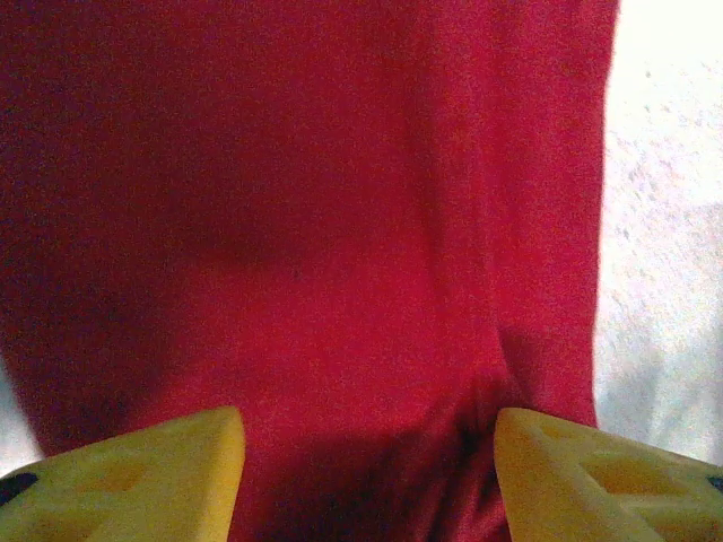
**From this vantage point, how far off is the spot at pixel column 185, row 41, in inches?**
3.8 inches from the camera.

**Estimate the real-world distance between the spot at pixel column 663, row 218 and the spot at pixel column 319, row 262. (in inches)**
Around 10.1 inches, point to point.

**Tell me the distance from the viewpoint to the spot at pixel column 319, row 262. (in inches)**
The camera is 5.0 inches from the spot at pixel column 319, row 262.

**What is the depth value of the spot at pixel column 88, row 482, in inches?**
Close to 2.6 inches.

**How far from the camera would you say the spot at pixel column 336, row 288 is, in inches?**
Looks like 5.2 inches.

